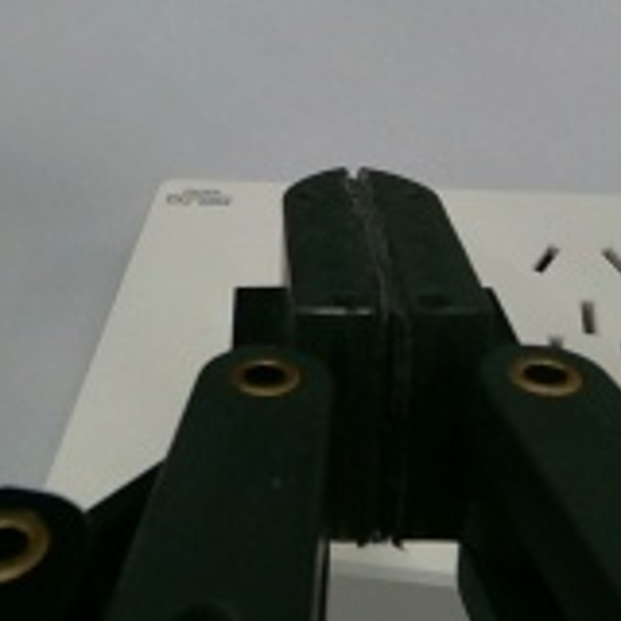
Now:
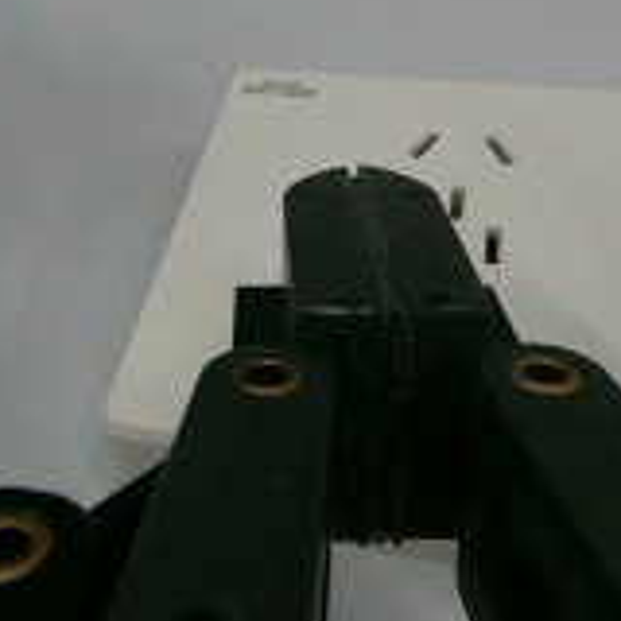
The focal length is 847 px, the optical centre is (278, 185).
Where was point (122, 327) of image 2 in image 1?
[61, 423]
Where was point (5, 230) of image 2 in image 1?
out of view
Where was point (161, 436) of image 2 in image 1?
hidden
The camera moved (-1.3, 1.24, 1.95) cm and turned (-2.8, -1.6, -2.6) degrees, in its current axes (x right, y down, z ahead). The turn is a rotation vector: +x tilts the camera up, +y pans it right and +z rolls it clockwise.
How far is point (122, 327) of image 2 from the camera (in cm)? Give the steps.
Match in image 1: (61, 423)
Lens distortion: small
Without the rotation = (61, 423) rotated by (2.8, 1.6, 2.6) degrees = (79, 368)
Parallax in x = 79 − 122 = -43 px
Pixels from centre = 79 − 278 = -199 px
Depth = (focal length × move right − pixels from centre × move ahead) ÷ parallax = (847 × (-1.3) − (-199) × 1.95) ÷ (-43) = (-1101.1 − (-388.05)) ÷ (-43) = -713.05 ÷ (-43) = 16.6 cm
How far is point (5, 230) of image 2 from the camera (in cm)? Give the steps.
Match in image 1: out of view, so can't triangulate
Depth ≈ 18.6 cm
